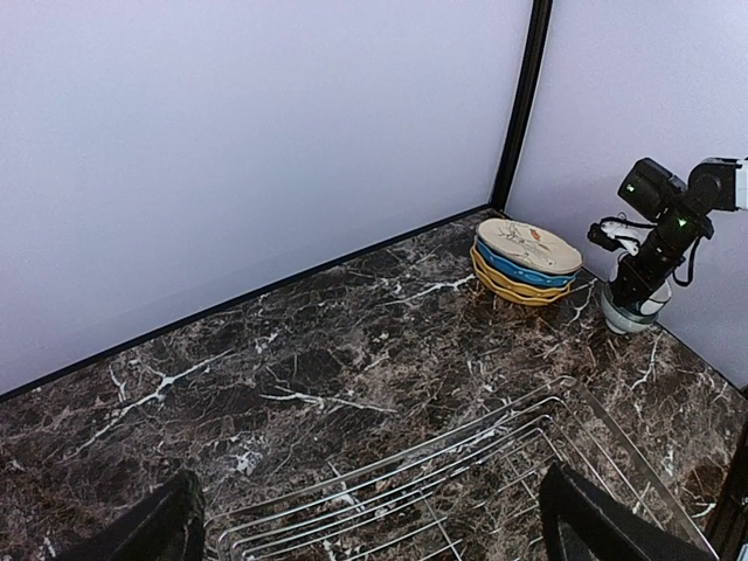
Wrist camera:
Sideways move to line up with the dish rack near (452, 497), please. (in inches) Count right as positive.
3.7

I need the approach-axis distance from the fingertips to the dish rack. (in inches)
7.8

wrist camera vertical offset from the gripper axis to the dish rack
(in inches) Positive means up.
-11.3

